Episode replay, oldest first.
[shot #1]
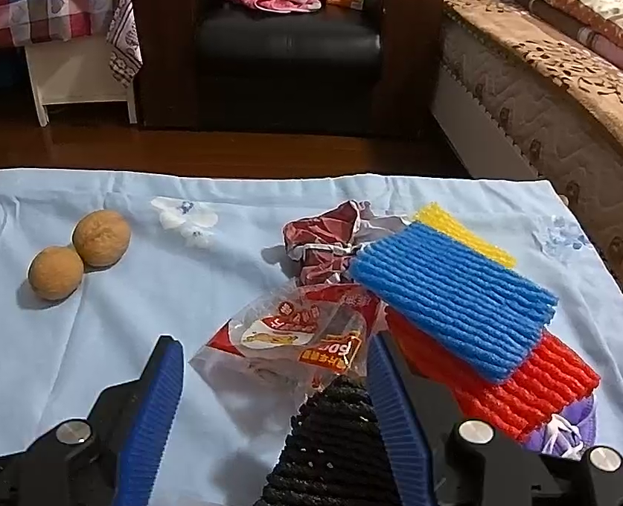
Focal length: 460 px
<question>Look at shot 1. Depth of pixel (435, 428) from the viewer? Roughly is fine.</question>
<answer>about 8 cm</answer>
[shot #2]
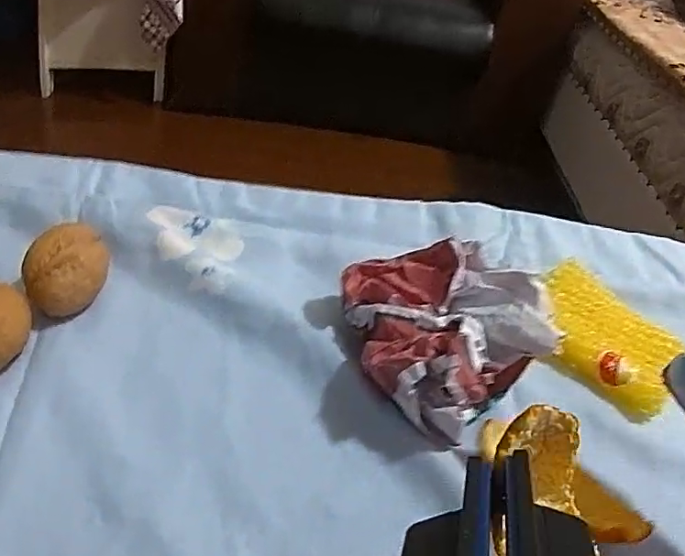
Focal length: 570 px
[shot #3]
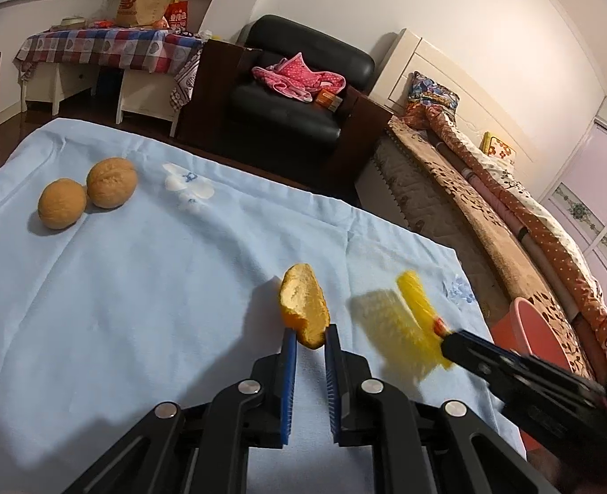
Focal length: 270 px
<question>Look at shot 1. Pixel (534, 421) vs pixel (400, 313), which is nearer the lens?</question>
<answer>pixel (534, 421)</answer>
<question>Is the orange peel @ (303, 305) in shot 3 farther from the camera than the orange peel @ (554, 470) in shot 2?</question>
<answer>yes</answer>
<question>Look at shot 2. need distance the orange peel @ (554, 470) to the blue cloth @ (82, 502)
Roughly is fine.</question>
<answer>about 15 cm</answer>
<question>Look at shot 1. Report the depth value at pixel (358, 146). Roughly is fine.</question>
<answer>about 138 cm</answer>
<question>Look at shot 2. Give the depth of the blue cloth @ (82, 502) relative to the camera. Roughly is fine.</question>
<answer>about 16 cm</answer>
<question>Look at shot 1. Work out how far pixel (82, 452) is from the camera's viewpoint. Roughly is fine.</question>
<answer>about 7 cm</answer>
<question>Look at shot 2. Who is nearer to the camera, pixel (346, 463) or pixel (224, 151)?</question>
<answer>pixel (346, 463)</answer>
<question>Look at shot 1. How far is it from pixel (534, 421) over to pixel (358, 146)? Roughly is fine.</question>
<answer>about 128 cm</answer>
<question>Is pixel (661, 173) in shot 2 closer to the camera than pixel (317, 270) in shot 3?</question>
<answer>no</answer>
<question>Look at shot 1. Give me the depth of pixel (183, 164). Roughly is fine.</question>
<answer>about 126 cm</answer>
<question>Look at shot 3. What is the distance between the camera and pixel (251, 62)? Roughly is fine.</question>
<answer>about 112 cm</answer>
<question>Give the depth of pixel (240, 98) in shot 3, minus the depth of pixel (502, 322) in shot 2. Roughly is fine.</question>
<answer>85 cm</answer>
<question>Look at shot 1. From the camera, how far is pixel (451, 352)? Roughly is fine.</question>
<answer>about 18 cm</answer>
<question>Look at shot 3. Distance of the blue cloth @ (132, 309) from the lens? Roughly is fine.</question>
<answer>about 12 cm</answer>
